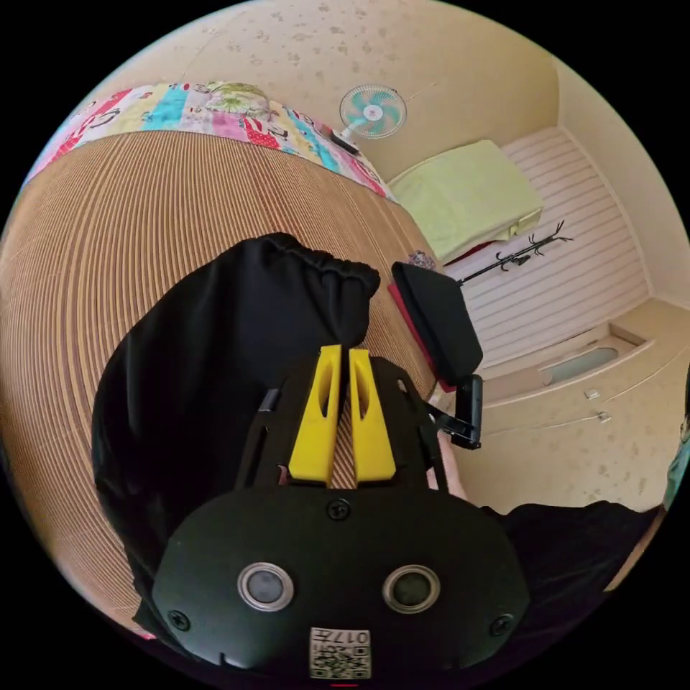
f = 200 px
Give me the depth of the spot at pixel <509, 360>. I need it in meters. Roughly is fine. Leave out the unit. 1.8
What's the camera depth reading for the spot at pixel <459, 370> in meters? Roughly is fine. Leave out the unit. 0.5
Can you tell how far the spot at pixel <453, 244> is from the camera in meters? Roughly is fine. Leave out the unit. 1.4
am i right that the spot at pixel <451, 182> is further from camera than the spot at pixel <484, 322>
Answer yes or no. no
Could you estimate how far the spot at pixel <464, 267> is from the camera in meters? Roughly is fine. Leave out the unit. 1.8
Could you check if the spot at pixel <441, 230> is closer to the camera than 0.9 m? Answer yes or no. no
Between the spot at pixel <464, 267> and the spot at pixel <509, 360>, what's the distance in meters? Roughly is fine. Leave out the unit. 1.1
